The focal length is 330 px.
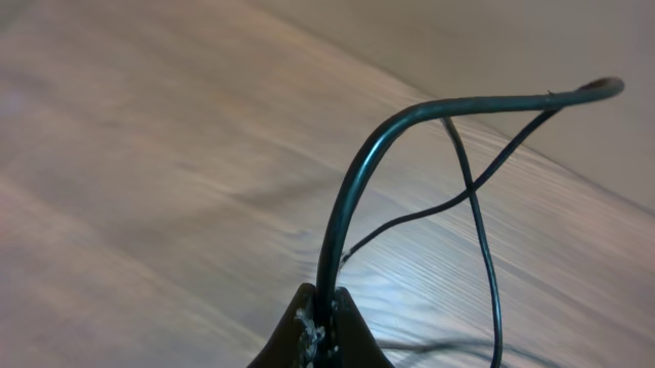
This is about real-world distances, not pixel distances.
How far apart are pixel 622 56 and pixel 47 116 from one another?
2.732 feet

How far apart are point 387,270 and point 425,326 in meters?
0.075

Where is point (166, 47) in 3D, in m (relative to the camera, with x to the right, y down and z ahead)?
(-0.220, -0.186, 0.447)

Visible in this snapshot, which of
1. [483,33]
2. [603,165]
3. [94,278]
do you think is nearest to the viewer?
[94,278]

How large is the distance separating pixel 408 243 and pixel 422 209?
4.8cm

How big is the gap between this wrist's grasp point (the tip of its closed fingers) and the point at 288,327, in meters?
0.029

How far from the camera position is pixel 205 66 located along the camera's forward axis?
0.445 metres

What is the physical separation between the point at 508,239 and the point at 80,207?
51.6cm

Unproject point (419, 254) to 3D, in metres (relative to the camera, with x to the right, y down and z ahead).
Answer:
(0.110, 0.084, 0.403)

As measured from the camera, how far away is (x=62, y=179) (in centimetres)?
38.3

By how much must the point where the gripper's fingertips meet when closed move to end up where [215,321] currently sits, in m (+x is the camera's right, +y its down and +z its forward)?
(-0.121, 0.115, 0.262)

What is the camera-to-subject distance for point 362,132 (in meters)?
0.442

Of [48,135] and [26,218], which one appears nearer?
[26,218]

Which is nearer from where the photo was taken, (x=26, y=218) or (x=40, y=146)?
(x=26, y=218)

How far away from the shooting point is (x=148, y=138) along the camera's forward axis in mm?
408

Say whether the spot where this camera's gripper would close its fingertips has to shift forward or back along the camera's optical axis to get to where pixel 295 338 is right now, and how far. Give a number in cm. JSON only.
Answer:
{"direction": "back", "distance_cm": 3.2}

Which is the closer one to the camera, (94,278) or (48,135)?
(94,278)

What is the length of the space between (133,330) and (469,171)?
17.31 inches

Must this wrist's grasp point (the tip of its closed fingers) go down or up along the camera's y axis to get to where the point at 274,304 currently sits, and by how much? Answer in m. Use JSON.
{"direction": "down", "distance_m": 0.099}

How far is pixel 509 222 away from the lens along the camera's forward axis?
0.427 meters

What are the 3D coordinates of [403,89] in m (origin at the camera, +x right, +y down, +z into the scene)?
(0.106, -0.134, 0.468)

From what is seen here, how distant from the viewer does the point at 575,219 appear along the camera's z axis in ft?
1.441

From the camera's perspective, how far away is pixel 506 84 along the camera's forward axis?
49.1 cm

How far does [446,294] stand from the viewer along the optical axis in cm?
39.2

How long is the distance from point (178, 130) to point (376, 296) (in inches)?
12.38

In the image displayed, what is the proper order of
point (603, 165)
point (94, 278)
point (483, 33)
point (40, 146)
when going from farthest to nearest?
point (483, 33)
point (603, 165)
point (40, 146)
point (94, 278)

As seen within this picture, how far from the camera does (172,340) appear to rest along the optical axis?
34.8 centimetres
